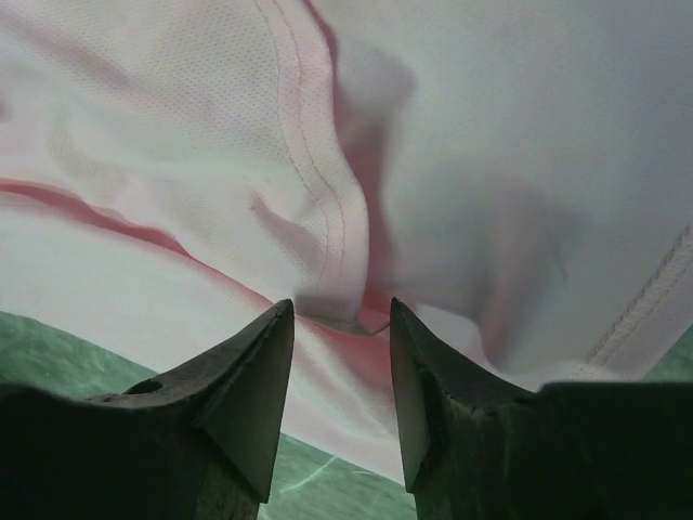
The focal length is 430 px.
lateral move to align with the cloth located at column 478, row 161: 0.042 meters right
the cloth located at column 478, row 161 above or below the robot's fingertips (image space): above
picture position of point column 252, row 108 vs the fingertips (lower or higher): higher
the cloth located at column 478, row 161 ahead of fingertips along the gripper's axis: 0.022 meters
